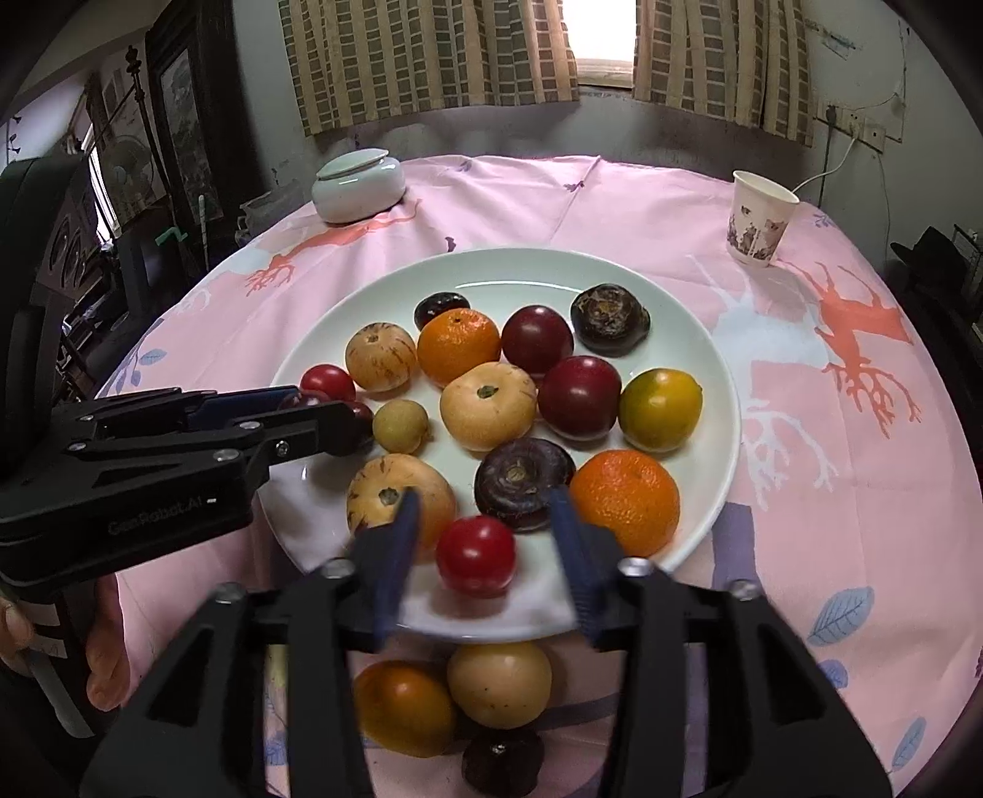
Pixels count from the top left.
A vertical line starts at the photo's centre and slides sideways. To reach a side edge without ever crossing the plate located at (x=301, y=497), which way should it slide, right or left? right
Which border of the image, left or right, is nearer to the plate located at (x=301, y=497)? left
